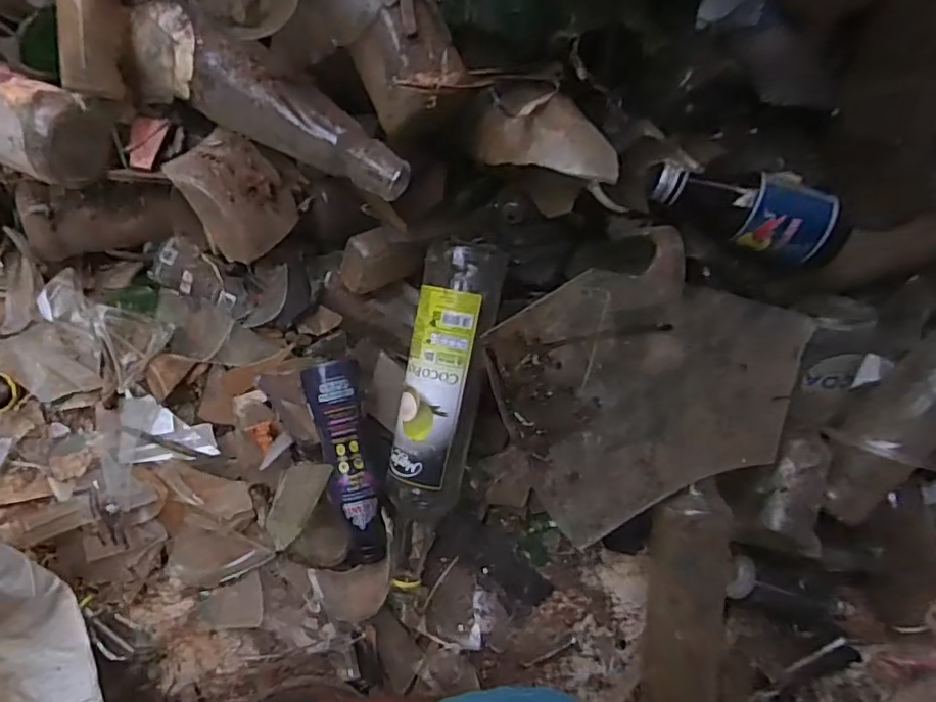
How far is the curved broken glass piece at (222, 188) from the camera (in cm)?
45.4
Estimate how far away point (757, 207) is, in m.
0.41
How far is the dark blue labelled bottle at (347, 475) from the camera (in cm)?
47.3
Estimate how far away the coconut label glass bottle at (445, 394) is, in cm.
46.9
